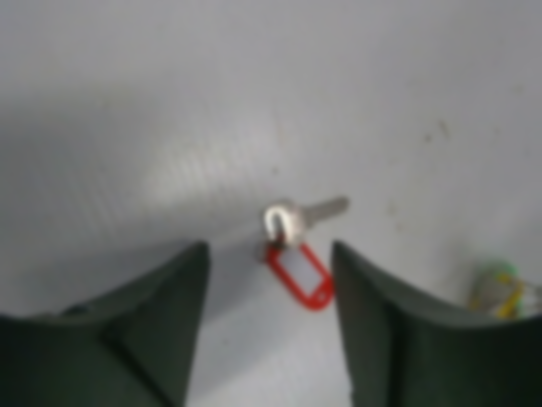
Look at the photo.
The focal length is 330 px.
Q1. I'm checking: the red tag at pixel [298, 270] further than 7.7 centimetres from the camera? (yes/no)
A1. yes

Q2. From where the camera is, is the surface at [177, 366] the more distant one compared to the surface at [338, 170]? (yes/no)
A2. no

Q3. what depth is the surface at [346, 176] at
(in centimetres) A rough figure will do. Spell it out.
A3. eighteen centimetres

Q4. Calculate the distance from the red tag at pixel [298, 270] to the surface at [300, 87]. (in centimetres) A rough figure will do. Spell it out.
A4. nine centimetres

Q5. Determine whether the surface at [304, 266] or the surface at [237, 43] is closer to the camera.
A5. the surface at [237, 43]

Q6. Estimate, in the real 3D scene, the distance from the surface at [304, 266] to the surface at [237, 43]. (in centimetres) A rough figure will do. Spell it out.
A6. eleven centimetres

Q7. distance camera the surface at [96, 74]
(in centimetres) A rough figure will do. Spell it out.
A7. thirteen centimetres

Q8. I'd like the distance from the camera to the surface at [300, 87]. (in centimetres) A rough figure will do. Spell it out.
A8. seventeen centimetres

